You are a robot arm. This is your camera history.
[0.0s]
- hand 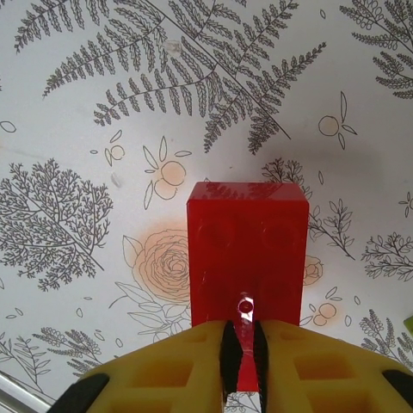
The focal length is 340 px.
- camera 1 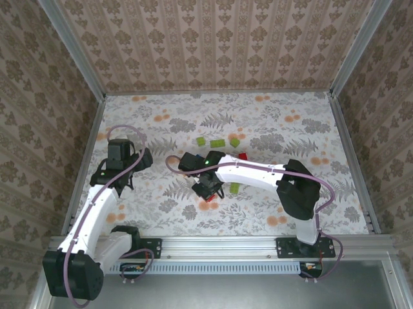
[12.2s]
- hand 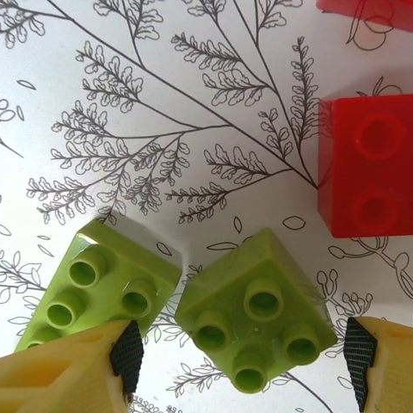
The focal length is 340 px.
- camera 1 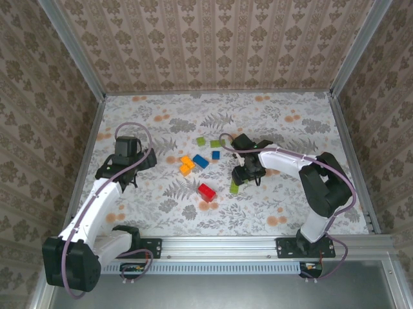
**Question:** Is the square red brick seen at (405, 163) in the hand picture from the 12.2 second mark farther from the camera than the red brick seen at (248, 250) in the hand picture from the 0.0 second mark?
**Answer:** Nope

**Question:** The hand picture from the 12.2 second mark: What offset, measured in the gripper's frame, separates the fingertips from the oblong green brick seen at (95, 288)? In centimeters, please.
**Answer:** Left by 4.3 cm / up by 1.0 cm / forward by 0.8 cm

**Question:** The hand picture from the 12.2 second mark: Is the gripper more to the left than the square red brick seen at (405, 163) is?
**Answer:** Yep

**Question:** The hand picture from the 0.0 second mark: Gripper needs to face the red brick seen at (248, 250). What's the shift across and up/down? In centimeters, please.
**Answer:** Right by 0.1 cm / up by 2.1 cm

